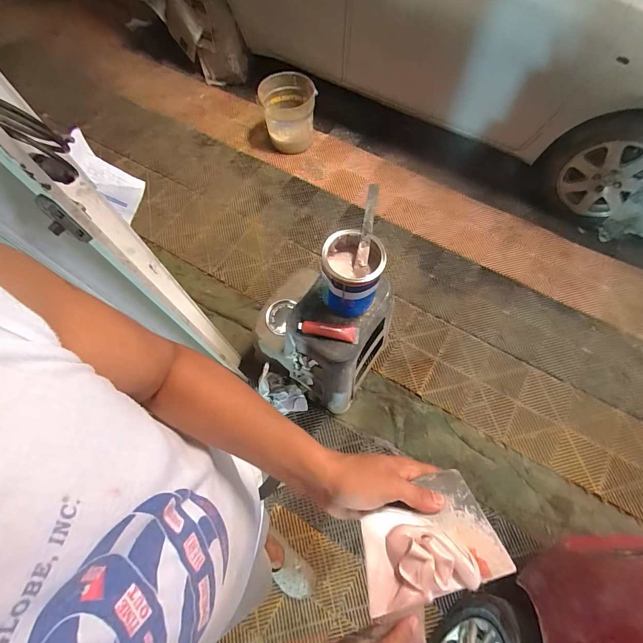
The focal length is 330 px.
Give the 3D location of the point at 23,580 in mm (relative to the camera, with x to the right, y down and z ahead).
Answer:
(-158, 138, 176)

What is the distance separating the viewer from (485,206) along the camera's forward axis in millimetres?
1922

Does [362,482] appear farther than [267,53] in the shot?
No

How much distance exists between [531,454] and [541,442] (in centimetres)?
6.7

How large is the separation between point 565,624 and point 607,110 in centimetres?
187.5

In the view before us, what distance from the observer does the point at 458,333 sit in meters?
1.601

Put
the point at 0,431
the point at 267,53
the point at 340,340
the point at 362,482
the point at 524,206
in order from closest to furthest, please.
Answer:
the point at 0,431 → the point at 362,482 → the point at 340,340 → the point at 524,206 → the point at 267,53

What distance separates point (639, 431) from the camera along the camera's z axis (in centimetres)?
137.8

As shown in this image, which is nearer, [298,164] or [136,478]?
[136,478]

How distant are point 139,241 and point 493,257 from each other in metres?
1.704

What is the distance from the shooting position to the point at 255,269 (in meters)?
1.728

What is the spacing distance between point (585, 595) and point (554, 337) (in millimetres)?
1135

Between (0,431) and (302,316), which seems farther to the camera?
(302,316)

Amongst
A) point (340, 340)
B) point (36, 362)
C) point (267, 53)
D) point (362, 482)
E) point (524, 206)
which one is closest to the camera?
point (36, 362)

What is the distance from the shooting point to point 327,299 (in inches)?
39.78

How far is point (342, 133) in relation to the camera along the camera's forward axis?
1.985 meters

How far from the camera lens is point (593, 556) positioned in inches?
35.17

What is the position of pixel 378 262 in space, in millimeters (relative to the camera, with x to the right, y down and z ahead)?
(153, -156, 877)

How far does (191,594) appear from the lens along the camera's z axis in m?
0.300

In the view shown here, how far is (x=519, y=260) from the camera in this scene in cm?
177.3

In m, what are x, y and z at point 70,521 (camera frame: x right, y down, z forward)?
(-0.151, 0.121, 0.200)

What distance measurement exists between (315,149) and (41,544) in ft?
6.944

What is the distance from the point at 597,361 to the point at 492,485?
2.661ft
